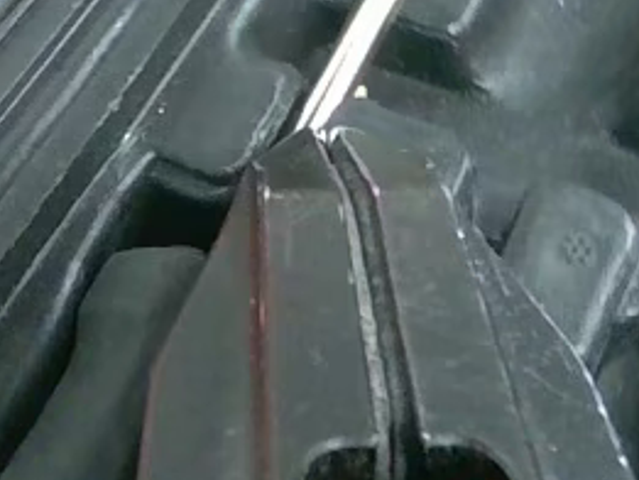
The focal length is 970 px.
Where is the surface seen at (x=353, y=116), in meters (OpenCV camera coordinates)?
(0.004, -0.015, 0.115)

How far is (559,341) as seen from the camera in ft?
0.23

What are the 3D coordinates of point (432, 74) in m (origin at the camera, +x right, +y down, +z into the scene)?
(0.015, -0.022, 0.129)

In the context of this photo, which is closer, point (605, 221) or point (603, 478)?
point (603, 478)

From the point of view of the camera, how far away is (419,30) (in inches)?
4.99

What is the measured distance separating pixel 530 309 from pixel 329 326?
0.02 meters

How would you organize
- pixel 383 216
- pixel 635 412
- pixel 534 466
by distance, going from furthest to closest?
pixel 635 412
pixel 383 216
pixel 534 466

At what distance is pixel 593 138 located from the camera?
0.13 meters

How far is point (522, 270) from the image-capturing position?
0.326ft

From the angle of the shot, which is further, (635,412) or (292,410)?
(635,412)

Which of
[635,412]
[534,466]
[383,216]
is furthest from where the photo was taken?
[635,412]

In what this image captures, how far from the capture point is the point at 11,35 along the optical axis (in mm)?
109

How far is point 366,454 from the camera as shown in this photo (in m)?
0.06

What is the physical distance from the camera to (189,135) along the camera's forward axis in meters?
0.11

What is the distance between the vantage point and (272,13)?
4.81 inches

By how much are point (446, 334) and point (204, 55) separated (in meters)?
0.06

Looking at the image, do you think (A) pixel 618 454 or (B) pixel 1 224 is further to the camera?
(B) pixel 1 224

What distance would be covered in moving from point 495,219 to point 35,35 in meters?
0.06

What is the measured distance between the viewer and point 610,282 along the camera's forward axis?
9.9 cm

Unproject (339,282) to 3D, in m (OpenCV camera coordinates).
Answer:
(0.001, 0.003, 0.068)

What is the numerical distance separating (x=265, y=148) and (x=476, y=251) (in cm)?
3.9
